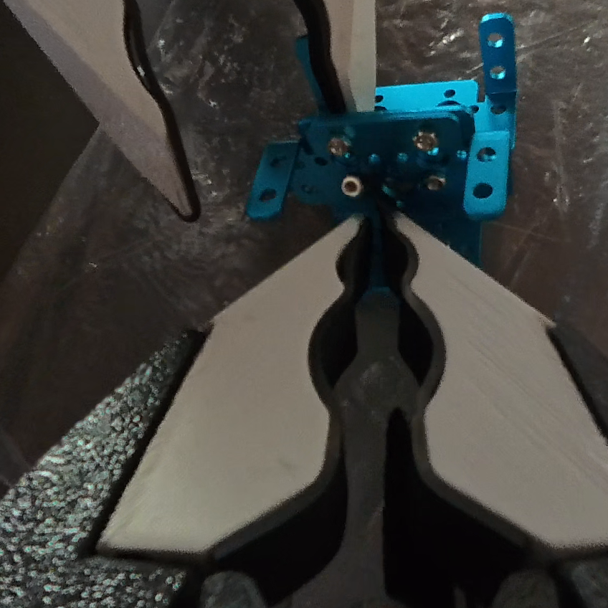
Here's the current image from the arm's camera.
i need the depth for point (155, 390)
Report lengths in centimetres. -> 8.8 centimeters.
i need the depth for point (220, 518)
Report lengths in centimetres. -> 7.0 centimeters.
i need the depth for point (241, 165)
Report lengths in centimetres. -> 17.6 centimeters.
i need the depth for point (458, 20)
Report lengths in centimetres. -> 16.5 centimeters.
